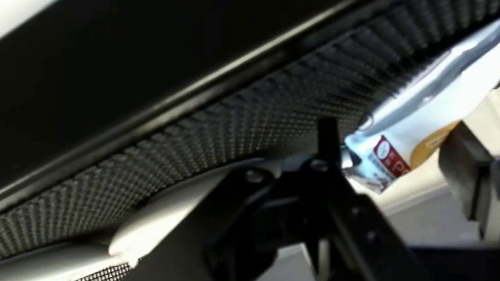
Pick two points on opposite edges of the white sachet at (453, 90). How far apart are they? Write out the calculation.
Actual size: about 2.2 cm
Opposite edges: (429, 64), (472, 111)
Size in the image = sqrt((472 - 429)^2 + (111 - 64)^2) = 64 px
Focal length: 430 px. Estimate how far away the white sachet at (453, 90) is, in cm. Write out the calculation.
Depth = focal length * actual size / size in the image = 430 * 2.2 / 64 = 14.8 cm
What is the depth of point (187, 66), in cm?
11.3
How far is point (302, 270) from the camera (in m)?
0.443
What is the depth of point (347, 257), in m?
0.086
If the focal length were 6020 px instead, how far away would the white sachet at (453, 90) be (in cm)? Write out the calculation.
Depth = focal length * actual size / size in the image = 6020 * 2.2 / 64 = 206.9 cm
